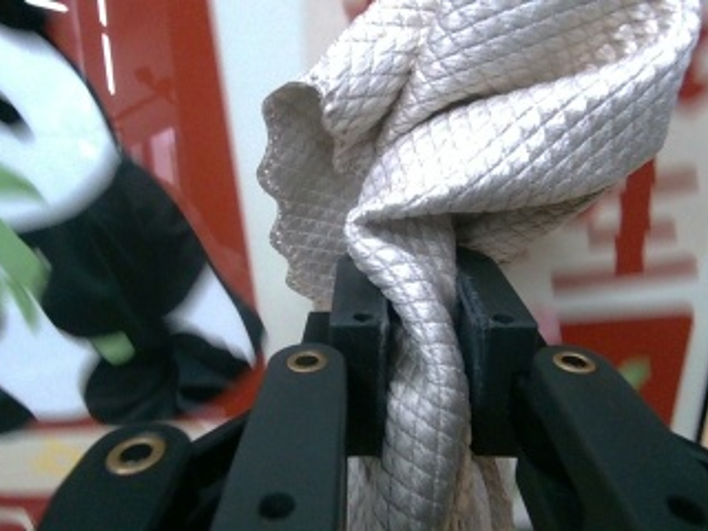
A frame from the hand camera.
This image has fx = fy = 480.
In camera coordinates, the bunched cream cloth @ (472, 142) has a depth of 0.076 metres.
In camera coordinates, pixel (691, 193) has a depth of 0.139 metres.
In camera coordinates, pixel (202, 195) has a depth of 0.139 metres.
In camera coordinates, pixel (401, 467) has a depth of 0.076 metres.
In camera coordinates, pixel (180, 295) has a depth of 0.151 metres.
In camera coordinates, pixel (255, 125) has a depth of 0.132 metres.
